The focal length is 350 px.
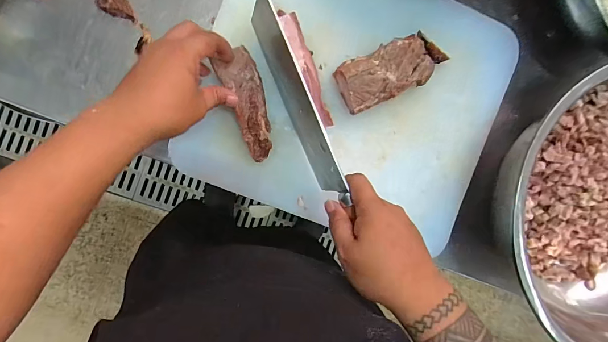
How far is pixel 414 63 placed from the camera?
437 mm

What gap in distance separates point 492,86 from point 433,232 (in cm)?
21.2

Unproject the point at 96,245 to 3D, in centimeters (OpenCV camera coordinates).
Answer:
(-76.2, 27.5, 123.9)

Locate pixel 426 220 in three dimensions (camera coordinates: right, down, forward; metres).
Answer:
(0.166, 0.068, 0.475)

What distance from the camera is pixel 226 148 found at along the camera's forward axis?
43.3 cm

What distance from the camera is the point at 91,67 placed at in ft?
1.417

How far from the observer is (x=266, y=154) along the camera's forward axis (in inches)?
17.09

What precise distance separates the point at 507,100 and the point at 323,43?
12.22 inches

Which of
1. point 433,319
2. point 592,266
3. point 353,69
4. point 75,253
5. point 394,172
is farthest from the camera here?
point 75,253

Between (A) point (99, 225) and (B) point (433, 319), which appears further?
(A) point (99, 225)

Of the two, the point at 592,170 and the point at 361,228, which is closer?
the point at 361,228

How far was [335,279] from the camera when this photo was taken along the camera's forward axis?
337mm

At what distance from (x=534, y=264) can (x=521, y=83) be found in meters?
0.273

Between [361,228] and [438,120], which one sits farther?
[438,120]

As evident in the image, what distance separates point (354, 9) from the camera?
480 mm

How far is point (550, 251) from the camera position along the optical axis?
512 mm

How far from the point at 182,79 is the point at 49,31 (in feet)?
0.782

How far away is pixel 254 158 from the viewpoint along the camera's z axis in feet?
1.418

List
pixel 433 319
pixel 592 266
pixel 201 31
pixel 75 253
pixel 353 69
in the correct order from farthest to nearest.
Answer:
pixel 75 253 > pixel 592 266 > pixel 353 69 > pixel 201 31 > pixel 433 319

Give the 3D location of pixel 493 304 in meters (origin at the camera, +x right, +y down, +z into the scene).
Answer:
(0.813, 0.573, 1.502)

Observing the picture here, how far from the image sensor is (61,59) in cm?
42.6

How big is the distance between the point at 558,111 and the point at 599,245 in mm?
260

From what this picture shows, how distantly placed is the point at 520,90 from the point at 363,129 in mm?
272
